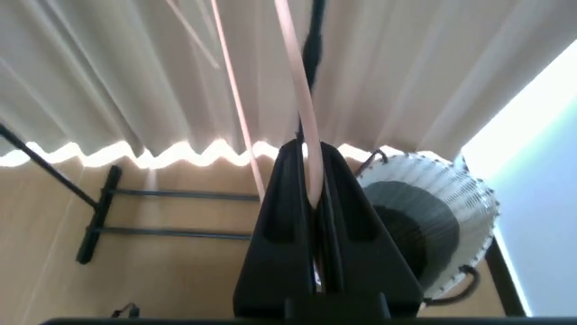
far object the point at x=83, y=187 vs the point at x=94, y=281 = the point at x=83, y=187
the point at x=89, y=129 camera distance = 41 inches
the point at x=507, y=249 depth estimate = 41 inches
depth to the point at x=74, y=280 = 39 inches
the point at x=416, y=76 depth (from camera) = 40 inches
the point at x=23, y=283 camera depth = 38 inches
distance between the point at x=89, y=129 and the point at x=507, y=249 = 61 inches
